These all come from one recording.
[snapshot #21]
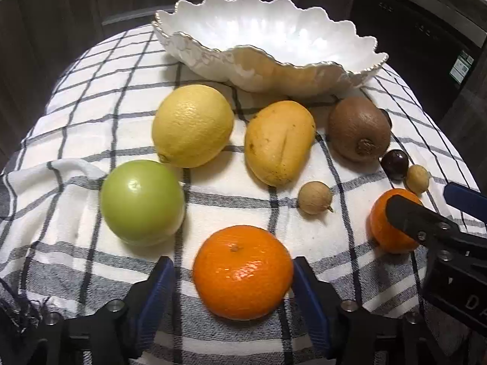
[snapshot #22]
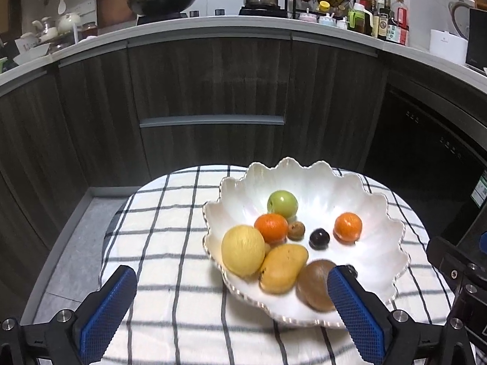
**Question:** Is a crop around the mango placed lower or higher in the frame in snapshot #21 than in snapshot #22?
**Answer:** higher

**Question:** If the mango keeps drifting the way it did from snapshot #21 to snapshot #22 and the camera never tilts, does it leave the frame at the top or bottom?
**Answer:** bottom

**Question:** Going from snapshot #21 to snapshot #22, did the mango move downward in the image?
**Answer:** yes

